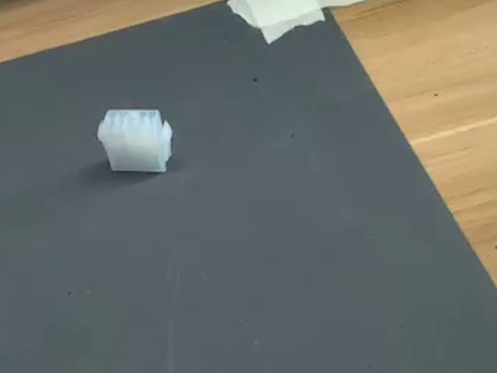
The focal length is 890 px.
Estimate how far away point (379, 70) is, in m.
0.39
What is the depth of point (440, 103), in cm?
37.2
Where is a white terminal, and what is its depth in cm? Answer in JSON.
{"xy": [137, 140], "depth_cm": 36.7}
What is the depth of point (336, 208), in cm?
34.6
